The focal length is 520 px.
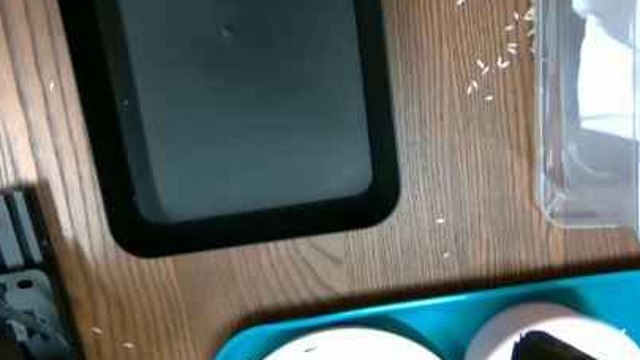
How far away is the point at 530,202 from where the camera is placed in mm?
383

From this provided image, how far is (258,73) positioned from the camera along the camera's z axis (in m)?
0.341

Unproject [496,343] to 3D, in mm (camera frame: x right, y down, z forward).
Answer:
(119, 111, 363)

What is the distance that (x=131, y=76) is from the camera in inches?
13.10

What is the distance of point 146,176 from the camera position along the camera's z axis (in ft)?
1.148

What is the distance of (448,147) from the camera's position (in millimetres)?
368

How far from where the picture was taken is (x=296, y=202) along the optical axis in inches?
14.39

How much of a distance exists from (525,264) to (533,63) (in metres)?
0.145

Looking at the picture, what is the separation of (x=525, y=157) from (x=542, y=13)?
9.7cm

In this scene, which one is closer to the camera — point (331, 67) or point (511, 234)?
point (331, 67)

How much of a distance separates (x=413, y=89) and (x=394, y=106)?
0.017 metres

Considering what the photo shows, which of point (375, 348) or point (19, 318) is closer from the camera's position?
point (19, 318)

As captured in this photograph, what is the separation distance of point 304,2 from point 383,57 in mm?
64

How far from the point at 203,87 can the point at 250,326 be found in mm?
180

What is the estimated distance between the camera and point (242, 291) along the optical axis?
0.378 m

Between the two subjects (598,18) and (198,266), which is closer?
(598,18)

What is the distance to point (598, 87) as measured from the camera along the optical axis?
34.2 cm

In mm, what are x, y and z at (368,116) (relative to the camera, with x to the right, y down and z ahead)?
(32, -44, 356)

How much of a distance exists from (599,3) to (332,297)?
0.258 meters

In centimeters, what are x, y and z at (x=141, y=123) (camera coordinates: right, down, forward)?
(-12.3, -3.8, 34.1)

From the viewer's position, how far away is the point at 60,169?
343 millimetres
